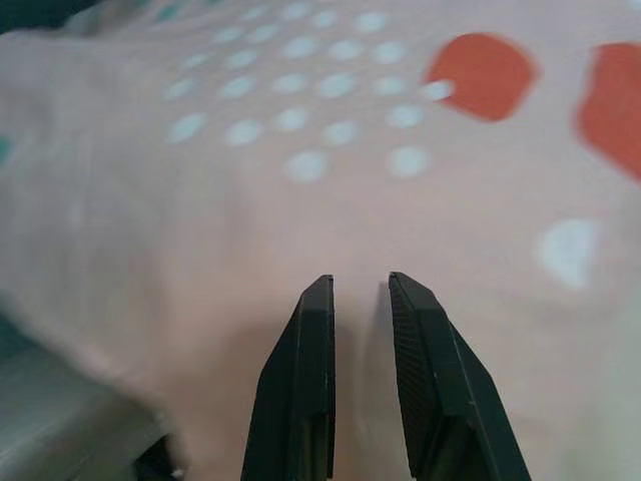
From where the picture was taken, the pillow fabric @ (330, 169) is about 14.4 centimetres away.
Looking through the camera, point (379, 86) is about 16.4 centimetres away.
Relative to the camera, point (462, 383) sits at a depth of 7.0 centimetres.
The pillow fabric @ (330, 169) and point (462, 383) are 9.1 centimetres apart.
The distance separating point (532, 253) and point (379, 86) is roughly 8.7 centimetres.
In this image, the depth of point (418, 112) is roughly 15.4 centimetres.
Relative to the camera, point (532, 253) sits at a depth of 12.6 centimetres.
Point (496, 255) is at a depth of 12.6 centimetres.
